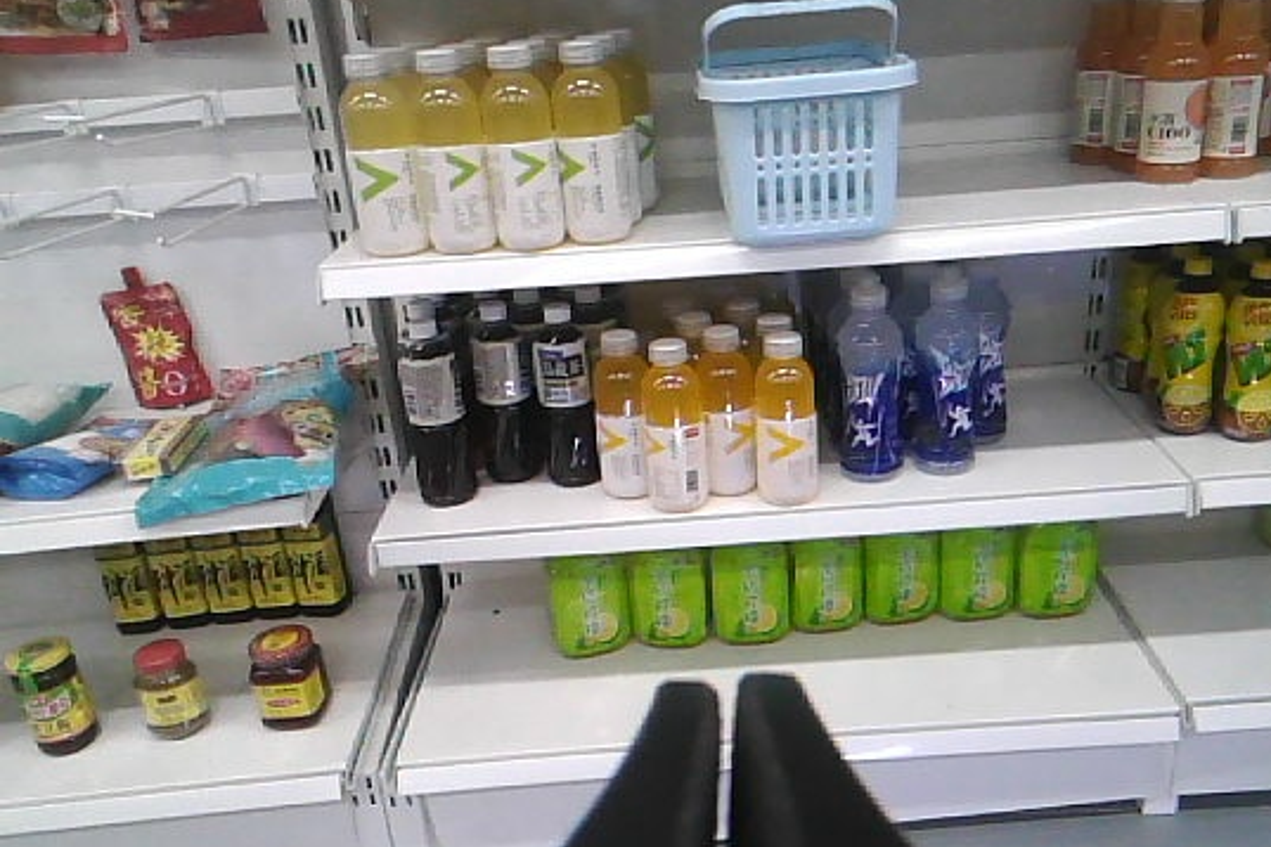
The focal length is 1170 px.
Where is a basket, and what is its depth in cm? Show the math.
Position in the image: (808, 117)
Opposite edges: (716, 128), (898, 112)
Apparent size = √((898 - 716)² + (128 - 112)²) = 183 px
Real size ≈ 16.4 cm
Distance from the camera = focal length × real size / apparent size = 1170 × 16.4 / 183 = 104.9 cm
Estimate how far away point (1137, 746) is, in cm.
134.9
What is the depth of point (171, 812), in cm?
129.5
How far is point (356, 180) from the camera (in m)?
1.11
